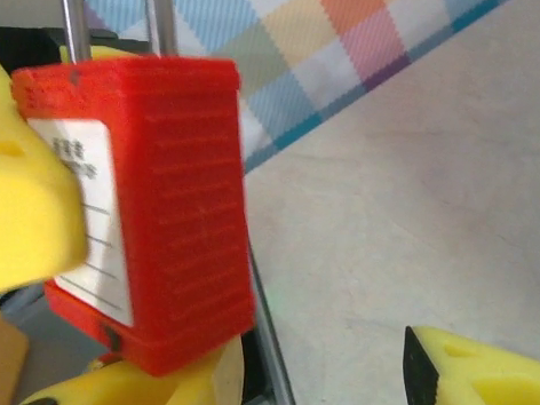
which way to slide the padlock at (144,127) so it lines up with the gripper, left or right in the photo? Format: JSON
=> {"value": "right"}
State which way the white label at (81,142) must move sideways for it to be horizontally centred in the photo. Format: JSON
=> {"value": "right"}
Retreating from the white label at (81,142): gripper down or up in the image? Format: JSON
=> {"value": "down"}
